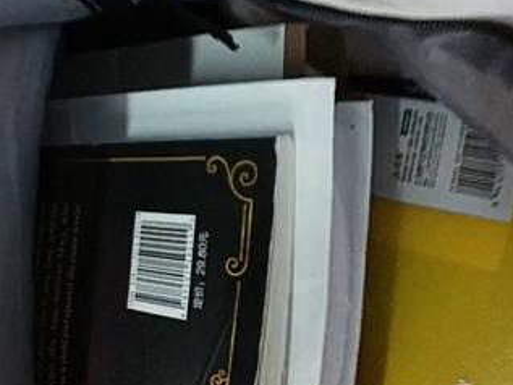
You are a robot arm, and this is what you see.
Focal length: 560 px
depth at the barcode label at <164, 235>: 0.17 m.
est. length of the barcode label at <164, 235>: 0.03 m.
